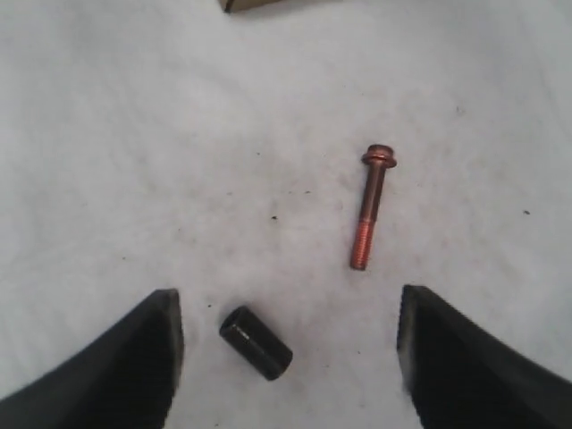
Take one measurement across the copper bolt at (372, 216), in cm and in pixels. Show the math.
Physical size: about 6.5 cm
Edges: (368, 261), (381, 144)
Apparent size = sqrt((381 - 368)^2 + (261 - 144)^2) = 118 px
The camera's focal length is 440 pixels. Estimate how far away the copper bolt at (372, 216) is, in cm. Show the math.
Depth = focal length * physical size / apparent size = 440 * 6.5 / 118 = 24.2 cm
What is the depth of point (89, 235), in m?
0.195
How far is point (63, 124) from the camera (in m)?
0.198
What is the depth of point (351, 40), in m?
0.267
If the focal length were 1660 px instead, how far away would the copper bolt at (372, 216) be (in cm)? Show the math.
Depth = focal length * physical size / apparent size = 1660 * 6.5 / 118 = 91.4 cm
